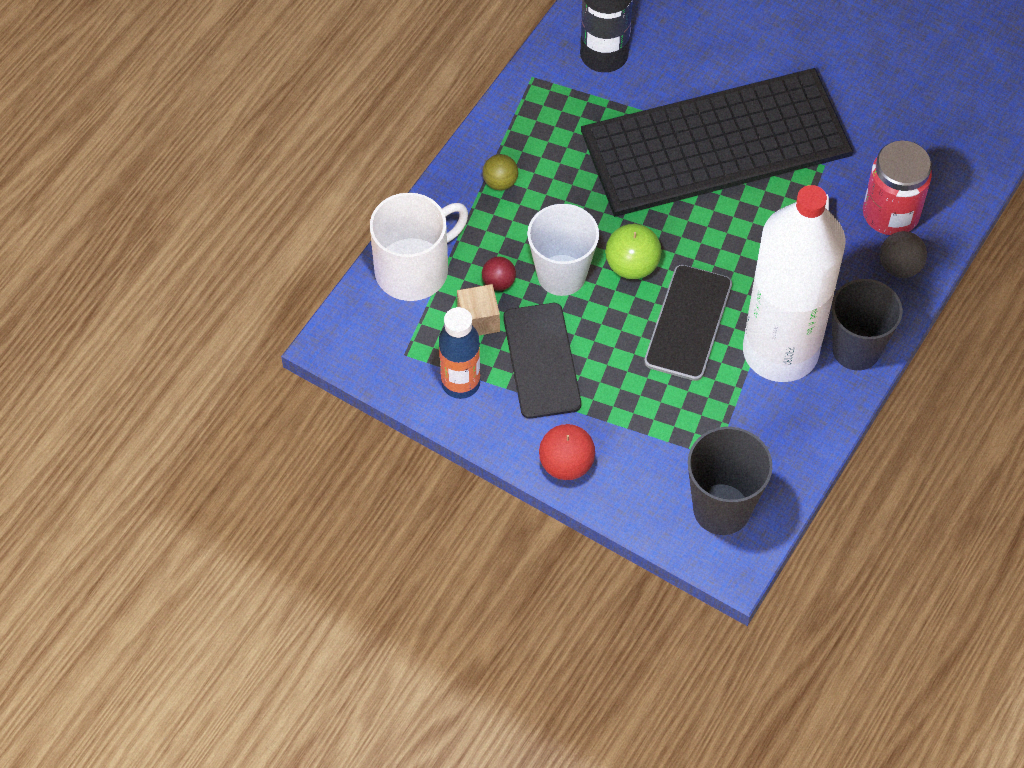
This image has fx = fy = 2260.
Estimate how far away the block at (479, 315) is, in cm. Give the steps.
True span ≈ 5.5 cm
Opposite edges: (474, 287), (483, 334)
Apparent span = √((483 − 474)² + (334 − 287)²) = 48 px
Depth = focal length × true span ÷ apparent span = 2260 × 5.5 ÷ 48 = 259.0 cm
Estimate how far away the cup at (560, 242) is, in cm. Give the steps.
True span ≈ 10.2 cm
Opposite edges: (545, 289), (572, 205)
Apparent span = √((572 − 545)² + (289 − 205)²) = 88 px
Depth = focal length × true span ÷ apparent span = 2260 × 10.2 ÷ 88 = 262.0 cm
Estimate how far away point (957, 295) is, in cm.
354.0
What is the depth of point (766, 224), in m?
2.392
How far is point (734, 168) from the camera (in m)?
2.691
